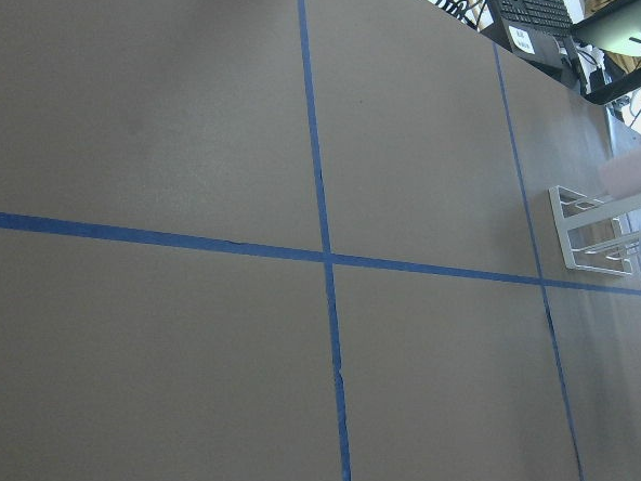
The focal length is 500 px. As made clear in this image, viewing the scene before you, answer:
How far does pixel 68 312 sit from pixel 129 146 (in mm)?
129

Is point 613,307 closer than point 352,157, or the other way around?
point 352,157

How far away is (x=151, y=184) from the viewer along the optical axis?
0.38 meters

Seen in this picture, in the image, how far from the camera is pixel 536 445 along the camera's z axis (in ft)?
1.95

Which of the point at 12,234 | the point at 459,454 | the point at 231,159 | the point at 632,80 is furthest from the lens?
the point at 632,80

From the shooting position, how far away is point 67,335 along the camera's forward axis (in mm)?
311

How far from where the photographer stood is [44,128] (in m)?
0.34

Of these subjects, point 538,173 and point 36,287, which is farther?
point 538,173

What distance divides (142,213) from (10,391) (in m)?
0.14

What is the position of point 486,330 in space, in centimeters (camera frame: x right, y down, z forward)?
(19.6, 10.7, 59.4)

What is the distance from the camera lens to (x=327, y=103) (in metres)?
0.53

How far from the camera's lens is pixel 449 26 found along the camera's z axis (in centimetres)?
74.4

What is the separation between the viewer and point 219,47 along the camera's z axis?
0.45 m

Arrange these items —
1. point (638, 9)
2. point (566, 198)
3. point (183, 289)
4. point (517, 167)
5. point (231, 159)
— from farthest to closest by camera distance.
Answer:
point (638, 9)
point (566, 198)
point (517, 167)
point (231, 159)
point (183, 289)

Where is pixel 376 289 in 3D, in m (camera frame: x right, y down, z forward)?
(0.055, 0.049, 0.495)

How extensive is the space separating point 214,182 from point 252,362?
147 millimetres

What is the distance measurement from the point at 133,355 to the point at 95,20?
9.97 inches

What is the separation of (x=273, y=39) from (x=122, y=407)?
0.36 metres

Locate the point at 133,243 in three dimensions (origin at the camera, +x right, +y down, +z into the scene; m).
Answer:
(-0.131, 0.002, 0.354)

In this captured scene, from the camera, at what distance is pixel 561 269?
0.76 m

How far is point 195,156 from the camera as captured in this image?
1.332 ft

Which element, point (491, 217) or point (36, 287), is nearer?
point (36, 287)

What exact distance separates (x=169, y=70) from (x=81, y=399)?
0.852ft
